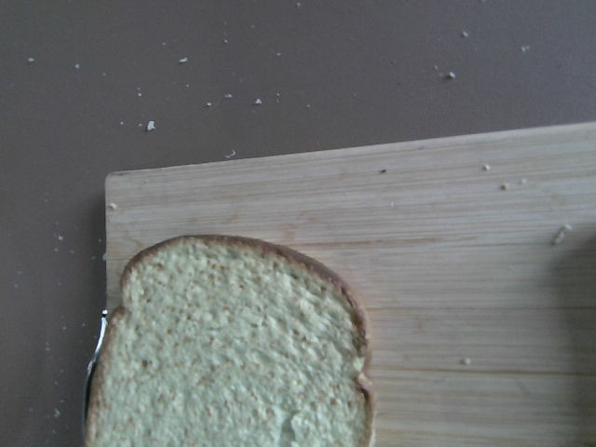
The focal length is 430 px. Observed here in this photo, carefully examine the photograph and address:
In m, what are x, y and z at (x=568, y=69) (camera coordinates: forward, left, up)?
(0.171, -0.108, 0.061)

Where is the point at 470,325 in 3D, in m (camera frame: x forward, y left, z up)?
(0.157, -0.063, -0.038)

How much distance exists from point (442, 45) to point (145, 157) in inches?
5.91

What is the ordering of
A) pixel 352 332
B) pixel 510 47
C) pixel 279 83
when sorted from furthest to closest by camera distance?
pixel 279 83, pixel 510 47, pixel 352 332

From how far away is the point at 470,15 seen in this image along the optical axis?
183 millimetres

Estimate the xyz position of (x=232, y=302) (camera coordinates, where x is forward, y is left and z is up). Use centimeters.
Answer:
(16.4, 2.5, -3.1)

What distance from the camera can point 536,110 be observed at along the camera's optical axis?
0.173 m

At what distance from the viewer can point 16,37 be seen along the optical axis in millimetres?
247

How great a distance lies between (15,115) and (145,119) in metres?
0.086

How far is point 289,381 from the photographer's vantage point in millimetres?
156

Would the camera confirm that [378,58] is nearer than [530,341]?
No

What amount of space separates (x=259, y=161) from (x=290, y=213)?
27 millimetres

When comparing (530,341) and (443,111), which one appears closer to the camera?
(530,341)

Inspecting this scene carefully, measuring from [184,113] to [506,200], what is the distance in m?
0.152

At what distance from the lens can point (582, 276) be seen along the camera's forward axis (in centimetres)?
14.9

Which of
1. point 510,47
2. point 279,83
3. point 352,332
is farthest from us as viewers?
point 279,83

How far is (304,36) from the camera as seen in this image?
201 millimetres

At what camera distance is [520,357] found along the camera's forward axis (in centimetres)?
15.2

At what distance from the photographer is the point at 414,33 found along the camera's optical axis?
7.41 inches

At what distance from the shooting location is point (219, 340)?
0.164 metres

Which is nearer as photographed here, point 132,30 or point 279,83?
point 279,83

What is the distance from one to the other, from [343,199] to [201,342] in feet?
0.258

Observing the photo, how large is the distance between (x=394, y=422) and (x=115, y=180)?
0.159m
